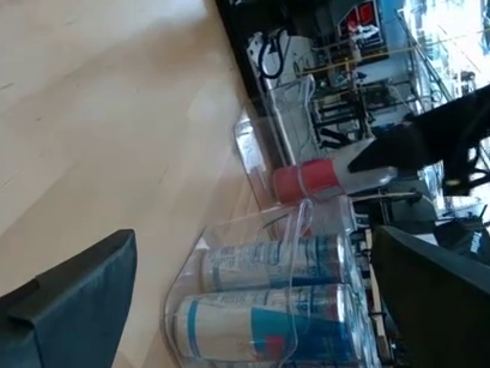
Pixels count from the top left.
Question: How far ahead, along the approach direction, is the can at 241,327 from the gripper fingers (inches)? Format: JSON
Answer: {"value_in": 5.2}

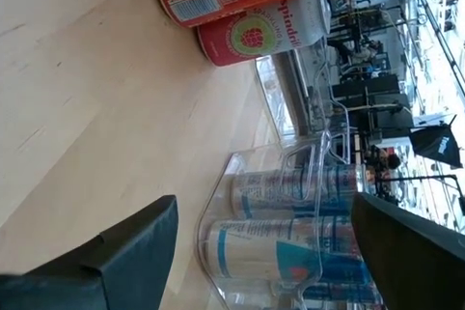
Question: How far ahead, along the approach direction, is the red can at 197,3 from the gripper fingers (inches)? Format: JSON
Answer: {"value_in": 7.2}

